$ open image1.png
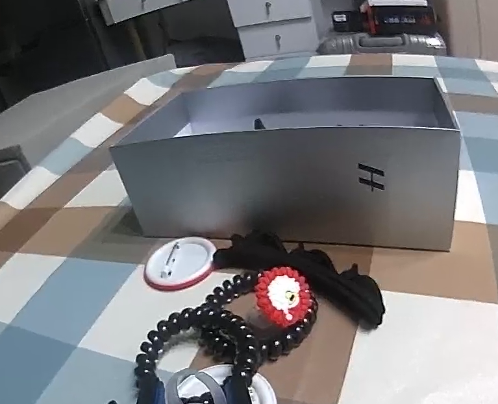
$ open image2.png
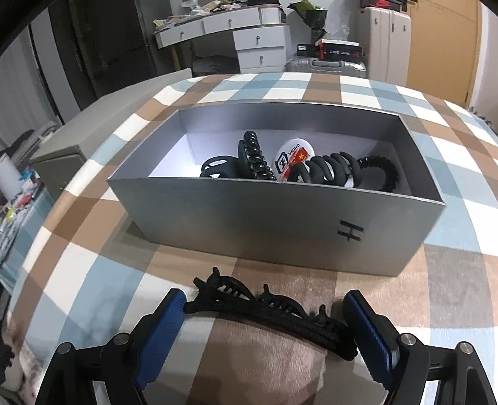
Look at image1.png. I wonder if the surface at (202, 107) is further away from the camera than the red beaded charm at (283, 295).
Yes
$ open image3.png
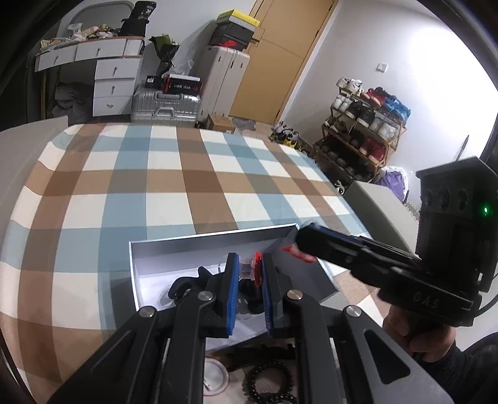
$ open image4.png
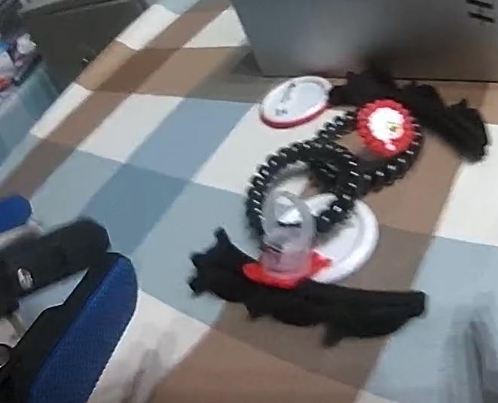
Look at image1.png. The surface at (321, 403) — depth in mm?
128 mm
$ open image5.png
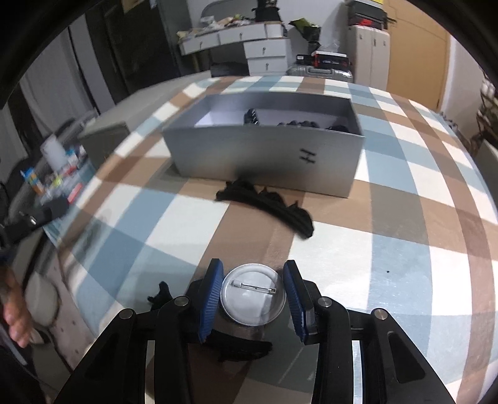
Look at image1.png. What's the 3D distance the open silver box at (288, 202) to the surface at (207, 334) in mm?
78 mm
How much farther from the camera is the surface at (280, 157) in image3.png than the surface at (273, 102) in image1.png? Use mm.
242 mm
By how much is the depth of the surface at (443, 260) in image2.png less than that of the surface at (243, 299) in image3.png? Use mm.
71 mm
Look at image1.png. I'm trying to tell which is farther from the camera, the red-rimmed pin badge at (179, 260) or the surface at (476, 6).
The surface at (476, 6)
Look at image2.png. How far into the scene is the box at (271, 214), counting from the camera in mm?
103 mm
